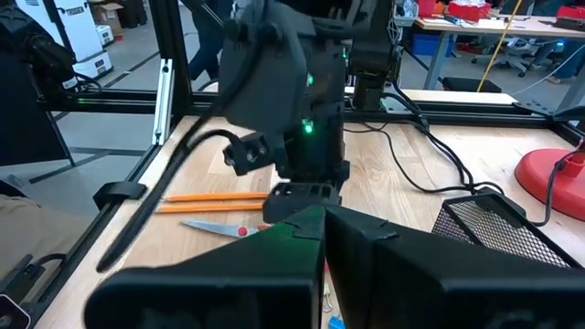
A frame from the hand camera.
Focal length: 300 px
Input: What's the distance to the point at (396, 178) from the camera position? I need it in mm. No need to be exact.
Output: 431
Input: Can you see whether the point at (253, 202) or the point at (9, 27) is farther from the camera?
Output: point at (9, 27)
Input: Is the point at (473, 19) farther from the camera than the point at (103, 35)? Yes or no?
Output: no
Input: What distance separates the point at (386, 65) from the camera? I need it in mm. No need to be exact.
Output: 504
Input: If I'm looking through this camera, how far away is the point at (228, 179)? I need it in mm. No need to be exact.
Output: 415
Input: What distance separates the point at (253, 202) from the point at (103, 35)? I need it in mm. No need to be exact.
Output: 3915
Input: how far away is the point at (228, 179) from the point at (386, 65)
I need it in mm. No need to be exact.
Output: 327
